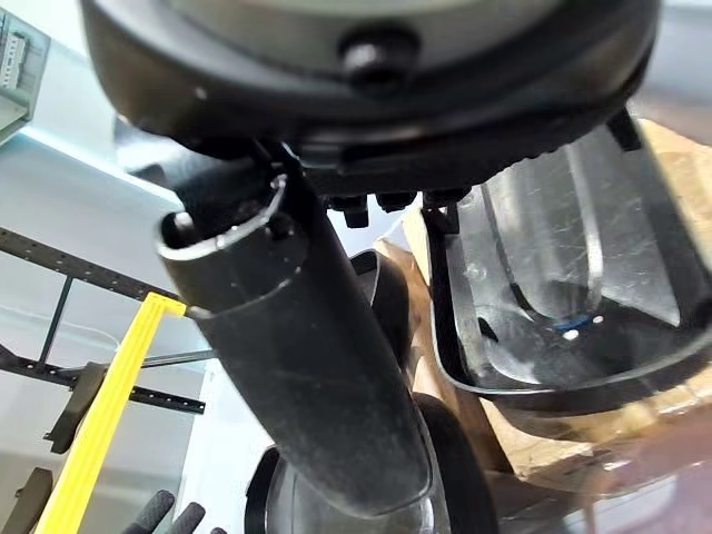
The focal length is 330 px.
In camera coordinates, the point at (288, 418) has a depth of three inches.
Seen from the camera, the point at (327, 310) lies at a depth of three inches.
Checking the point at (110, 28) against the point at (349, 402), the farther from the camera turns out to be the point at (349, 402).
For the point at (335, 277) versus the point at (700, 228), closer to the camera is the point at (335, 277).
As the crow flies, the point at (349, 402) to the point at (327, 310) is one inch.
